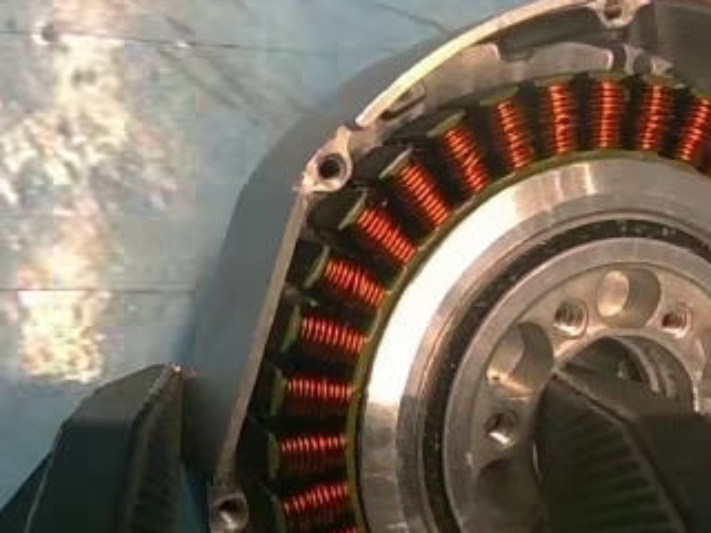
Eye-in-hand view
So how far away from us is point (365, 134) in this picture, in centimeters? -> 9.8cm
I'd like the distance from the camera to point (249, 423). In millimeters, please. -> 98mm
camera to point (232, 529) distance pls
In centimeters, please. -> 9.6cm
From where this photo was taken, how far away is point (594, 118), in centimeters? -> 10.4cm
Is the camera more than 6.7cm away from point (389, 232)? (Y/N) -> Y
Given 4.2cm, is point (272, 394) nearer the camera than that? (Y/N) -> N
